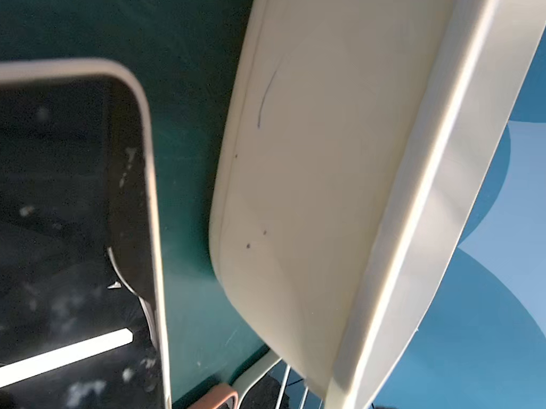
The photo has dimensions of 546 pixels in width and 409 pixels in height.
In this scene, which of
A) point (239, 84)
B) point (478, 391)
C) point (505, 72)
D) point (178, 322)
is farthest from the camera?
point (478, 391)

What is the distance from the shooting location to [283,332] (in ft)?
0.414

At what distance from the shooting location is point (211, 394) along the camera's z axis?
0.684 ft

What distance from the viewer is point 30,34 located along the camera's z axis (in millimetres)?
73

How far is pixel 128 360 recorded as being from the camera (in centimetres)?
12.6

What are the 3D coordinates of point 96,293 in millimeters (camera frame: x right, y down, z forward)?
(-57, 27, 105)

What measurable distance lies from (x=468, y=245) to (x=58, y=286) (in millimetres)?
755

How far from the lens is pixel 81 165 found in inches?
3.50

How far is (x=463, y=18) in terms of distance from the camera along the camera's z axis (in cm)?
8.4

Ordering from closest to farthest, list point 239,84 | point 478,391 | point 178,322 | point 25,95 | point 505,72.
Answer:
1. point 25,95
2. point 239,84
3. point 178,322
4. point 505,72
5. point 478,391

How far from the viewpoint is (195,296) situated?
16.8 centimetres

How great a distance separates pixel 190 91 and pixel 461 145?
34.6cm

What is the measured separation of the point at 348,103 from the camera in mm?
101

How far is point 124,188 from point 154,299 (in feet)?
0.156

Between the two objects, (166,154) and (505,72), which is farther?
(505,72)

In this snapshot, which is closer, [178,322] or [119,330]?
[119,330]

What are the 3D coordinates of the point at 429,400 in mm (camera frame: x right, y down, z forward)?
(302, 372, 796)

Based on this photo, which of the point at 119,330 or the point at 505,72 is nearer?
the point at 119,330

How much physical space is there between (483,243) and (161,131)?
729 mm

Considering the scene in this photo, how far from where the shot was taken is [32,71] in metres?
0.073

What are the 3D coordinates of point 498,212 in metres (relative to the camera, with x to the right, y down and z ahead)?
(0.373, 0.014, 0.709)

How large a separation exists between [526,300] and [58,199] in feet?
2.627

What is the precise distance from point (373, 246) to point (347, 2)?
0.201 feet
